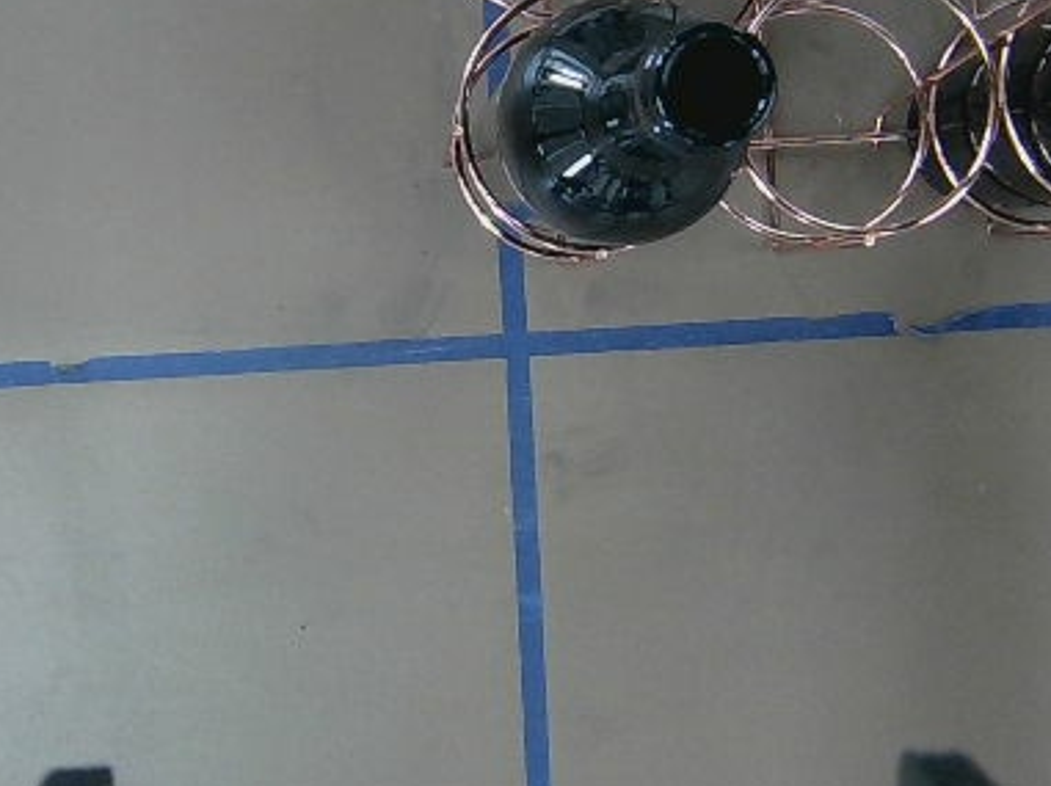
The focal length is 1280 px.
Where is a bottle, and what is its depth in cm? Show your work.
Position in the image: (602, 122)
Opposite edges: (577, 241), (673, 6)
Apparent span = √((673 - 577)² + (241 - 6)²) = 254 px
Actual span ≈ 7.1 cm
Distance = focal length · actual span / apparent span = 1280 · 7.1 / 254 = 35.8 cm
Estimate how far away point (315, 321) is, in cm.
52.5
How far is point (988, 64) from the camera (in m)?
0.418
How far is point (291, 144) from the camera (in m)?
0.525
